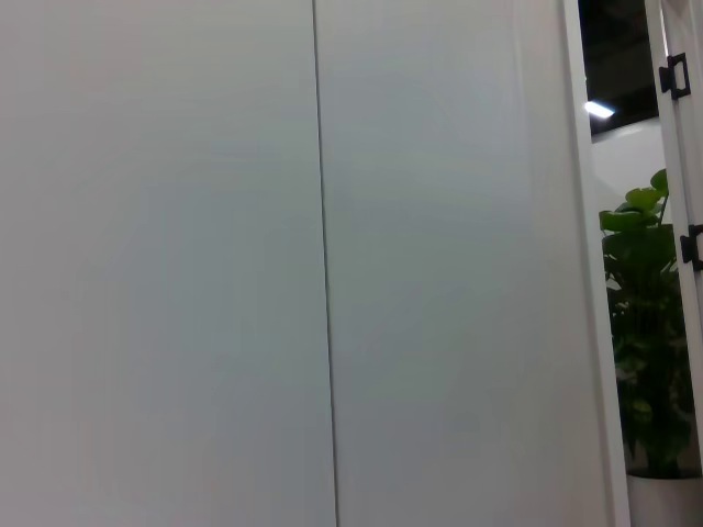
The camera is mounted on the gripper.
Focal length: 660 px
Question: Is it the case that point x=8, y=60 lies farther from the camera than the potted plant at pixel x=648, y=351? True or false?
Answer: false

Question: Estimate the camera's range to point x=383, y=441. Use cm. Just the number.
Answer: 77.0

Question: Which is nearer to the camera, would you say: point x=218, y=345 or point x=649, y=438?
Answer: point x=218, y=345

Question: Report the point-to-point distance between point x=565, y=253 and the potted plant at pixel x=648, y=351. Use cm. Just the number.
Answer: 217.9

Question: i need the depth for point x=328, y=316
Use cm. Just the number.
Answer: 72.6

Question: Looking at this photo, what's the depth of point x=565, y=253 in cm? Just the number.
Answer: 112.7

Question: What's the depth of point x=553, y=131 in this frame in cm? Just the number.
Answer: 113.2

Question: How far apart are point x=218, y=345 and point x=553, y=131 in real space, point to point in cm? Just the number.
Answer: 75.3

